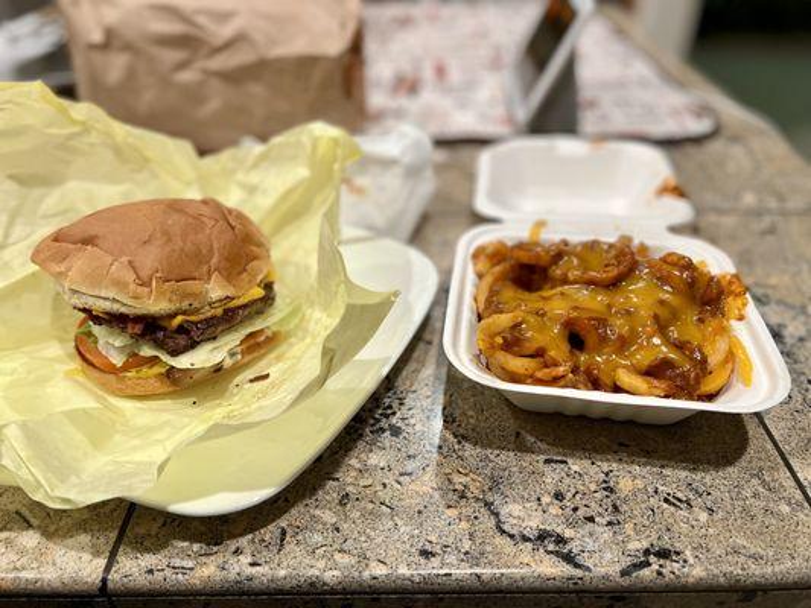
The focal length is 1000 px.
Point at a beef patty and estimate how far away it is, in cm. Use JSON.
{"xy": [186, 327], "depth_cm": 46.2}
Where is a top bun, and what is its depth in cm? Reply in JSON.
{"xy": [155, 257], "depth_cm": 44.6}
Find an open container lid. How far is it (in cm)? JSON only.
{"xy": [578, 181], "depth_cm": 67.2}
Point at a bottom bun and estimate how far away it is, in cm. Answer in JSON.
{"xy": [175, 374], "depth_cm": 46.0}
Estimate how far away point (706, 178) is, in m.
0.675
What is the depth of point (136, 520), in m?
0.411
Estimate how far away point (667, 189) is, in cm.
61.6
